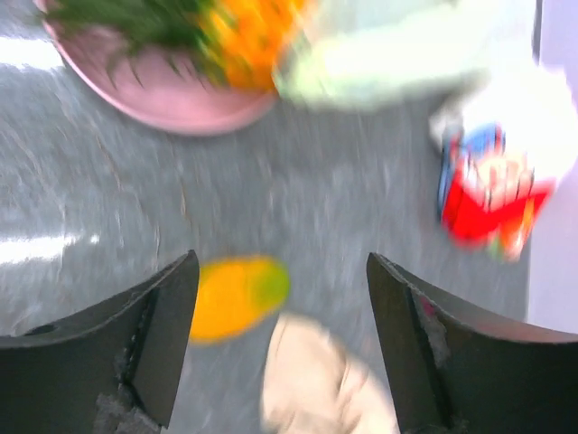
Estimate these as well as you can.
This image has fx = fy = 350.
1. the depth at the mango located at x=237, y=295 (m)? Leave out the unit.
0.280
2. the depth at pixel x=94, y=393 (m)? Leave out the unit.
0.069
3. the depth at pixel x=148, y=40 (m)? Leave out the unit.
0.229
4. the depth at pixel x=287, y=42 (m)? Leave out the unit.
0.225
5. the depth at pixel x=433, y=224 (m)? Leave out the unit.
0.452
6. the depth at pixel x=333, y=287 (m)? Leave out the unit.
0.390
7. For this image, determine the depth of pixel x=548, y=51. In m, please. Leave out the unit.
0.519
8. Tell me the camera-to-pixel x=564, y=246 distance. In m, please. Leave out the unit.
0.525
